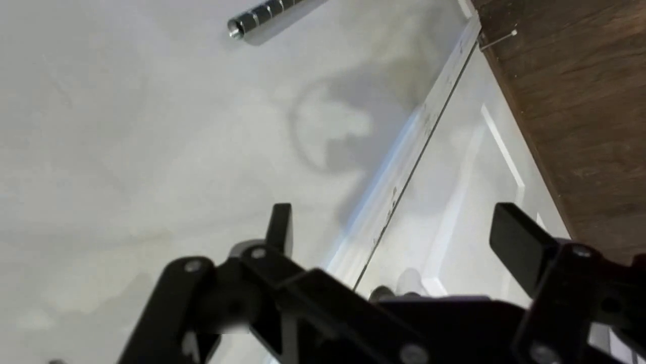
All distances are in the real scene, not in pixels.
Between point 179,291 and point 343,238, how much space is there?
39.5cm

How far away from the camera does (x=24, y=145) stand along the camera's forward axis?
0.27 metres

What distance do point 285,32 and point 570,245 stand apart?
18.08 inches

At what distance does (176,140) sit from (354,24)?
40.6 centimetres

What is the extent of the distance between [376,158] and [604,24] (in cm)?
96.6

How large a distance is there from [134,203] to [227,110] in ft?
0.47

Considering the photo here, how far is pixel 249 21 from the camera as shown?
412mm

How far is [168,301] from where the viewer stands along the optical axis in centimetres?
9.3

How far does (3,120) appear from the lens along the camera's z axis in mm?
260

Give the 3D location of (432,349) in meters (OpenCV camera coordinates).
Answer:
(0.021, 0.032, 0.071)

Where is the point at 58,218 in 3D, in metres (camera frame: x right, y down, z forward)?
(-0.195, 0.026, 0.271)

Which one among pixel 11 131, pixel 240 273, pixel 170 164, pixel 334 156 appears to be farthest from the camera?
pixel 334 156

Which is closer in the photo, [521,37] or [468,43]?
[468,43]

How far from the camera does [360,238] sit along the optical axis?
0.50 metres

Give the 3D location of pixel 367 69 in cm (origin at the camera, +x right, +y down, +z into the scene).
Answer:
(7.1, -19.2, 62.9)

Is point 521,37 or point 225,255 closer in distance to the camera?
point 225,255

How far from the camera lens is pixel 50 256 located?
26.3 centimetres

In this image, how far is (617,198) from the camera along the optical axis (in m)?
1.37

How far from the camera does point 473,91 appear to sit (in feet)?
3.31

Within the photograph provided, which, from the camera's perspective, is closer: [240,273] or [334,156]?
[240,273]

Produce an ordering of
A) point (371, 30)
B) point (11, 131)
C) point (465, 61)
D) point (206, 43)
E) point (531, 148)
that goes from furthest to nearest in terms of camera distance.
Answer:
point (531, 148)
point (465, 61)
point (371, 30)
point (206, 43)
point (11, 131)

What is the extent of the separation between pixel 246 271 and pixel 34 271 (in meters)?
0.23

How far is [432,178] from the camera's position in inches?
28.26
